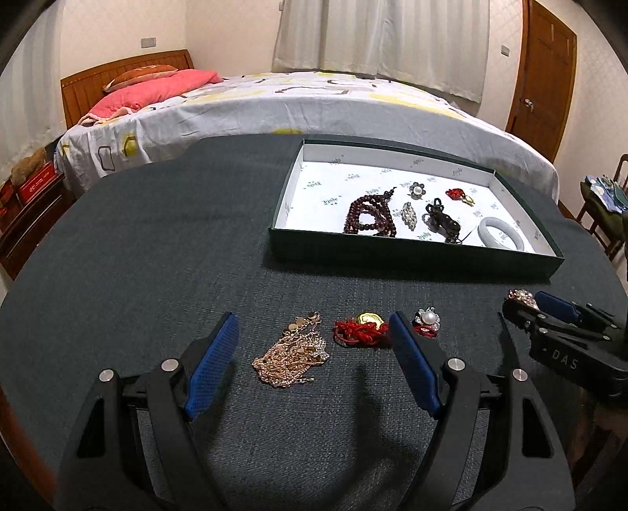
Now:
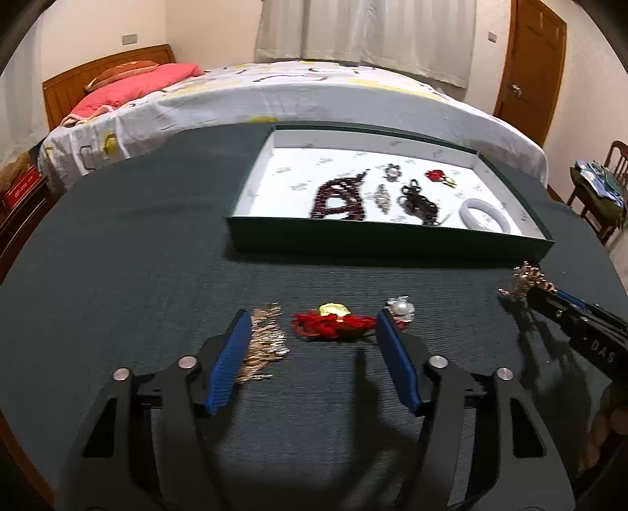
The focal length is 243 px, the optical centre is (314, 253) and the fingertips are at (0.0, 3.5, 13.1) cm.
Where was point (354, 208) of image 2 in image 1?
[385, 225]
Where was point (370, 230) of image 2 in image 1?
[400, 246]
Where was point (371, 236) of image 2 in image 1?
[401, 252]
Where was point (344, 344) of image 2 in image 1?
[379, 351]
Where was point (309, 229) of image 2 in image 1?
[345, 244]
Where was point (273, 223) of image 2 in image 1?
[312, 236]
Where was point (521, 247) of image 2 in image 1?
[533, 264]
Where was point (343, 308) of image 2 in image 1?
[378, 317]
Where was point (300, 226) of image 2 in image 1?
[337, 240]
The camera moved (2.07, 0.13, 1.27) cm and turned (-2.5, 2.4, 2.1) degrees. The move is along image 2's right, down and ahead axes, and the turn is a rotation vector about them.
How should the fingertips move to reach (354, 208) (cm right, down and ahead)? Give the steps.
In image 1: (385, 225)
Lens distortion: too large to triangulate
Depth by eye ≈ 21.6 cm
Right of the camera = (x - centre x) * depth / focal length = (354 - 314) * 21.6 / 243 = 3.6 cm
Down from the camera = (y - centre y) * depth / focal length = (208 - 253) * 21.6 / 243 = -4.0 cm
From the fingertips = (right, down, depth) - fingertips = (3.6, -4.0, 21.6) - (0.0, 3.5, 13.1) = (3.6, -7.5, 8.5) cm
If I closed now, would that point be between the fingertips? no
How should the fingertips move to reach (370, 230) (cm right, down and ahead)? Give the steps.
In image 1: (400, 246)
Lens distortion: too large to triangulate
Depth by eye ≈ 16.3 cm
Right of the camera = (x - centre x) * depth / focal length = (370 - 314) * 16.3 / 243 = 3.8 cm
Down from the camera = (y - centre y) * depth / focal length = (230 - 253) * 16.3 / 243 = -1.5 cm
From the fingertips = (right, down, depth) - fingertips = (3.8, -1.5, 16.3) - (0.0, 3.5, 13.1) = (3.8, -5.0, 3.2) cm
If I closed now, would that point be between the fingertips? no
